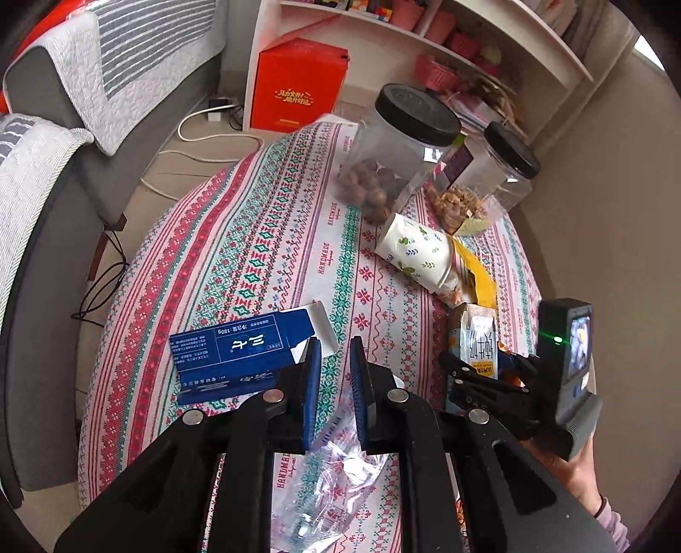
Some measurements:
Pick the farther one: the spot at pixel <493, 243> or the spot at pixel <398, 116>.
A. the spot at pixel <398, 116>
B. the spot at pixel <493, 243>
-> B. the spot at pixel <493, 243>
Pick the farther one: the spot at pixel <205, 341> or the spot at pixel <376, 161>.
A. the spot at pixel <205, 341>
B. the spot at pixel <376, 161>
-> B. the spot at pixel <376, 161>
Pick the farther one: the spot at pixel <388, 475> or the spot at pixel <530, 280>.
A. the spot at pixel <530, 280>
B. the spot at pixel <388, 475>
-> A. the spot at pixel <530, 280>
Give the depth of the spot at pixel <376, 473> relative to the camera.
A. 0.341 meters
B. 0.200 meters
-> B. 0.200 meters
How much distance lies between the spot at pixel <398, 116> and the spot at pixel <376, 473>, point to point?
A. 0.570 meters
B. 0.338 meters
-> B. 0.338 meters
